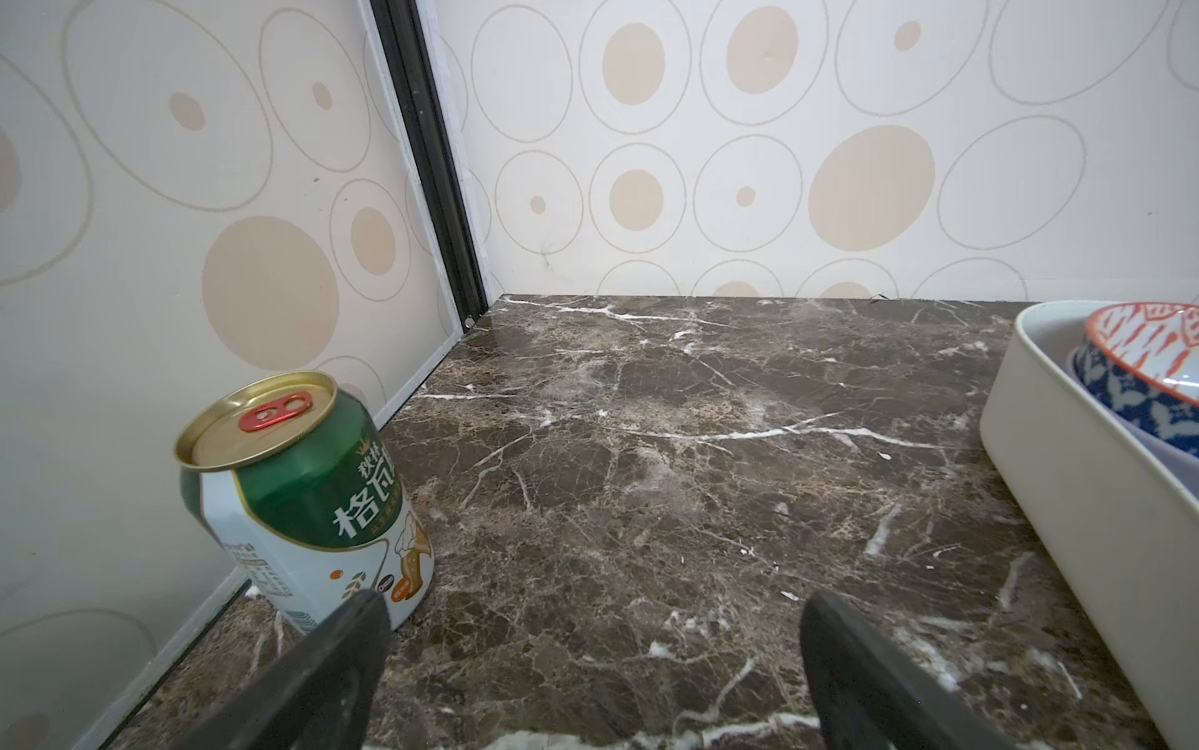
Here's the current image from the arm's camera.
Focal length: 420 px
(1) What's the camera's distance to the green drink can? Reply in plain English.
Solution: Roughly 14.9 cm from the viewpoint.
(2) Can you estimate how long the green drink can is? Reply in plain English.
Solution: Approximately 12.0 cm.
